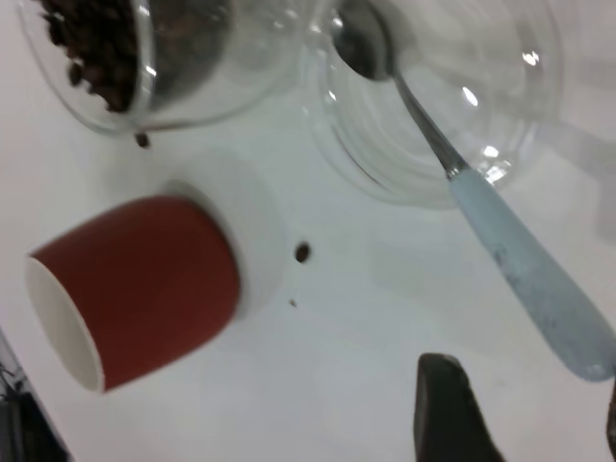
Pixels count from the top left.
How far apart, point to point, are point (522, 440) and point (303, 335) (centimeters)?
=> 11.9 cm
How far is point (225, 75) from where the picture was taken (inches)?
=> 10.7 in
